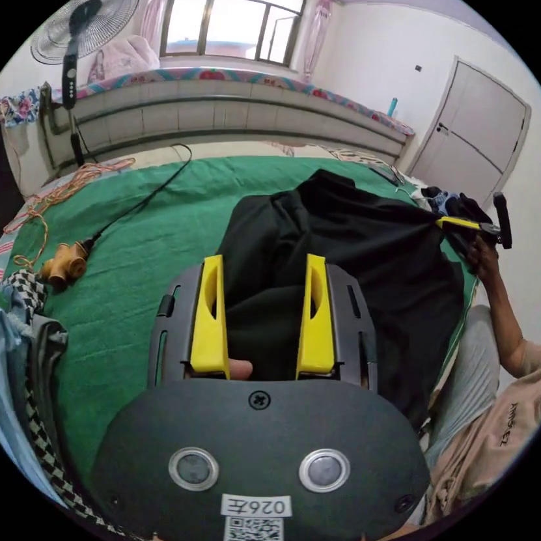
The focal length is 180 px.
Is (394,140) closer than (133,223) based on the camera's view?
No

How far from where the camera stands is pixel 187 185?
369 millimetres

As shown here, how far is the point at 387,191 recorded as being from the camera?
616mm

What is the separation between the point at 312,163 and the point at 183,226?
1.666ft

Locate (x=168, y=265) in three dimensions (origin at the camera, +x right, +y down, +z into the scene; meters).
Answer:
(-0.155, -0.007, 0.252)

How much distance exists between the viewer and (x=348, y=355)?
67mm

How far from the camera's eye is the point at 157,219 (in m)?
0.306

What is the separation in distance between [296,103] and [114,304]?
1.486m

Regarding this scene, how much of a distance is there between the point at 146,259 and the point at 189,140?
3.532 ft

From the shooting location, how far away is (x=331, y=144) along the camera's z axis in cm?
136.3

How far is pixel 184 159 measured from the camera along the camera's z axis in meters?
0.460

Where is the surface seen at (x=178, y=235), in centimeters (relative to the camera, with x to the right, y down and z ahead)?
(-16.0, -5.8, 28.8)

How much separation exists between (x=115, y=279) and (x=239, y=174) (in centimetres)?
37.1

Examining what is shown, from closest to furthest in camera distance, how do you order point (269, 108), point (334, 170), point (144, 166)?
point (144, 166) → point (334, 170) → point (269, 108)

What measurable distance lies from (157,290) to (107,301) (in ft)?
0.271

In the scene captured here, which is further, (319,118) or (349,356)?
(319,118)

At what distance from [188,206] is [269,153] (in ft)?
1.355

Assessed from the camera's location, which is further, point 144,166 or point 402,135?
point 402,135

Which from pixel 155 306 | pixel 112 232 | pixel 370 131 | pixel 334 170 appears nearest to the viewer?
pixel 155 306

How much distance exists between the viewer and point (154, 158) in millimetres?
450

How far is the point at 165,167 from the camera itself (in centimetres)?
39.3

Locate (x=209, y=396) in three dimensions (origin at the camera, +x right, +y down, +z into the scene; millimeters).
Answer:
(-19, 40, 48)

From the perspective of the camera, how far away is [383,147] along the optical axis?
1611 mm
